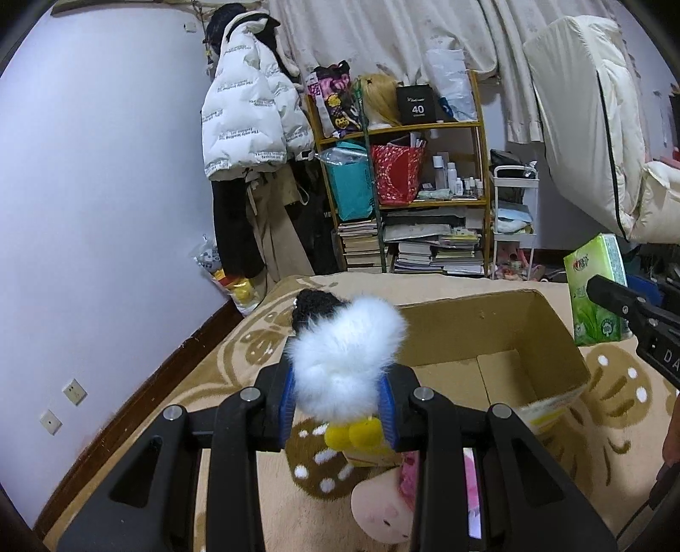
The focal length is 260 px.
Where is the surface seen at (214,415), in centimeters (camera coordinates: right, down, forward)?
(-3.8, 4.3, 6.7)

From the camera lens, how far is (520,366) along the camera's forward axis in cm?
28.2

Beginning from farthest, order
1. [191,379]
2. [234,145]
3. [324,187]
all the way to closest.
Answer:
[324,187]
[234,145]
[191,379]

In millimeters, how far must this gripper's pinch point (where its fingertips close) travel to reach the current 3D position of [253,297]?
1159

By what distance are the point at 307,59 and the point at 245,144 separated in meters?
0.69

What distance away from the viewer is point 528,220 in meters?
0.87

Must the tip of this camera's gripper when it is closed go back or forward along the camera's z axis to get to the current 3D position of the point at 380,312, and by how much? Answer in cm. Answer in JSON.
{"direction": "back", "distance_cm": 3.1}

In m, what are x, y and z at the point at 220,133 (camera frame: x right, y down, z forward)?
(-0.390, -0.485, 0.728)

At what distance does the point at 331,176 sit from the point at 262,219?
0.35m

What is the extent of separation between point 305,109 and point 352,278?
785mm

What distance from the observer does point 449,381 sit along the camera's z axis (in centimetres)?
30.1

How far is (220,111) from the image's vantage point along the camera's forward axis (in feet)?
2.35

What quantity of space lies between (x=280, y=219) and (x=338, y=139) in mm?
433

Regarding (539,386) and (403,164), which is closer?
(539,386)

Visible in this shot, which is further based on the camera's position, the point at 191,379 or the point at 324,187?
the point at 324,187

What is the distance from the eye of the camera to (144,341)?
2.968 feet

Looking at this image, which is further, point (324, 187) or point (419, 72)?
point (324, 187)

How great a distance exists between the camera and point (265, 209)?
1.09 meters

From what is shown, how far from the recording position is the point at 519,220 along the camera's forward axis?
0.88 meters

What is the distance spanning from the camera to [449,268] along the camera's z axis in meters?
1.12

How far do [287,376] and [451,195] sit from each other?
1.12 metres

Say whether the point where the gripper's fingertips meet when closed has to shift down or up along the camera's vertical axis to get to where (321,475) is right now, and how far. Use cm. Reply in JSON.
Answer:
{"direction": "down", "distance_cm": 18.7}

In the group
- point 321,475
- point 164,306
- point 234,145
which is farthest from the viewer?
point 164,306

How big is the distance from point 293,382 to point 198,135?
143.1 centimetres

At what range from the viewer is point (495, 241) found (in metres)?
0.95

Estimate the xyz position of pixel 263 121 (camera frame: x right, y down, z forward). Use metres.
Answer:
(-0.247, -0.530, 0.757)

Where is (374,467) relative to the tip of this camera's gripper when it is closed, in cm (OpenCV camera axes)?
(4.3, 17.8, 10.3)
